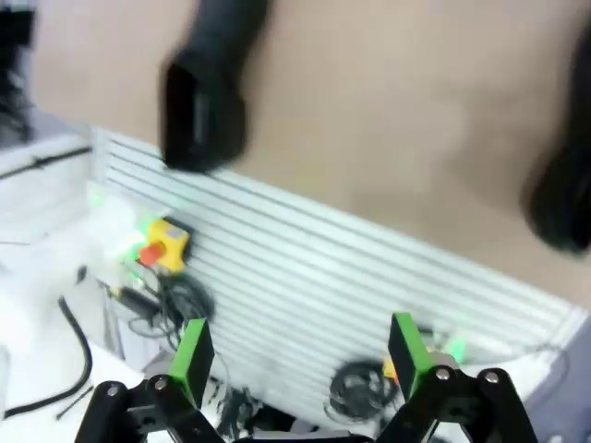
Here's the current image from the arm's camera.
- Does the camera see point column 250, row 207 from a shorter distance than point column 534, row 284? Yes or no?
- No
- What's the range from the camera to point column 121, row 28 (centimeters)?
- Its depth is about 36.3 cm.
- Tell me the distance from the camera to point column 282, row 135. In centimeters, please.
- 35.1 cm or so.
- Give me the range from the camera to point column 206, row 17. In centimeters, please.
- It's about 25.9 cm away.
